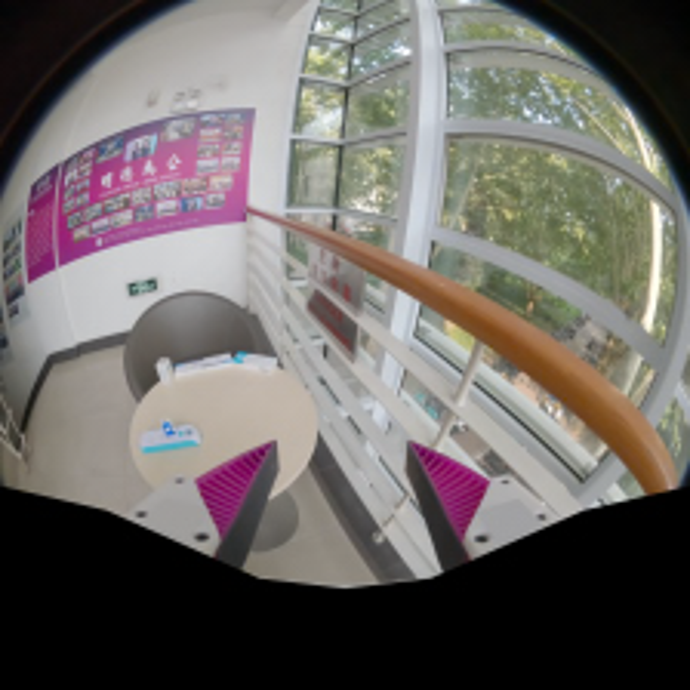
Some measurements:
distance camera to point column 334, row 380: 103.5 centimetres
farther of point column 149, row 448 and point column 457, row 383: point column 457, row 383
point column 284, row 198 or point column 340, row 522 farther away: point column 284, row 198
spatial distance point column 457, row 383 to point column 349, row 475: 98.6 centimetres
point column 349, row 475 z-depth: 102.6 centimetres
